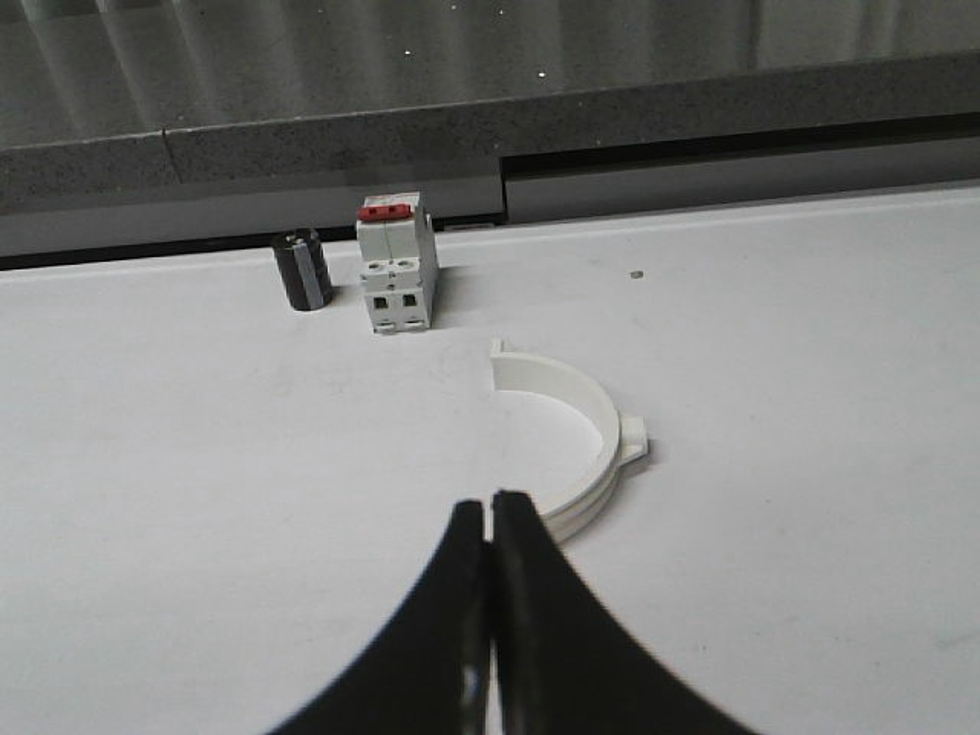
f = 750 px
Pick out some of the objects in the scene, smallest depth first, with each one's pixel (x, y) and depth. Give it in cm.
1. white curved plastic part: [565, 513], 30.2 cm
2. white circuit breaker: [395, 236], 43.9 cm
3. black cylinder: [299, 253], 47.1 cm

